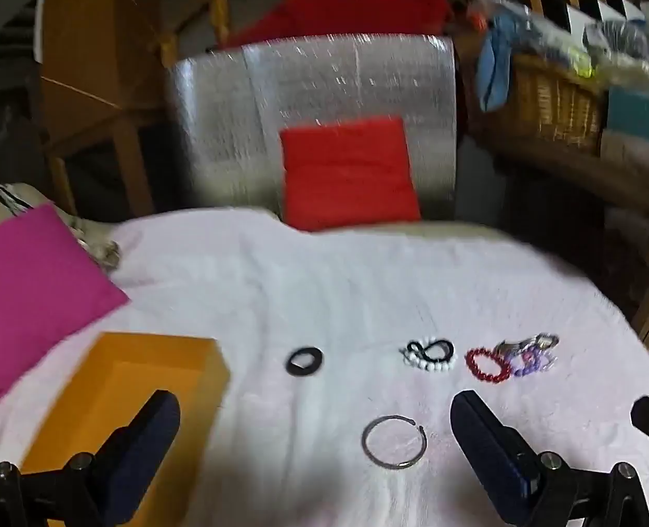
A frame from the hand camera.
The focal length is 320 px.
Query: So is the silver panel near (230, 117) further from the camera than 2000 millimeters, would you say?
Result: Nope
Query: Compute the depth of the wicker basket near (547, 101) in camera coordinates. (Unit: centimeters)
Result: 55.1 centimeters
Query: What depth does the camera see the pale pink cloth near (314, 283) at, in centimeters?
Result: 55.9 centimeters
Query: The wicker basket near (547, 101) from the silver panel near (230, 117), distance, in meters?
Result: 0.971 meters
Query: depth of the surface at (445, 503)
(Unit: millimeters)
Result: 205 millimeters
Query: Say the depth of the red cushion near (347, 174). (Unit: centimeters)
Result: 93.1 centimeters
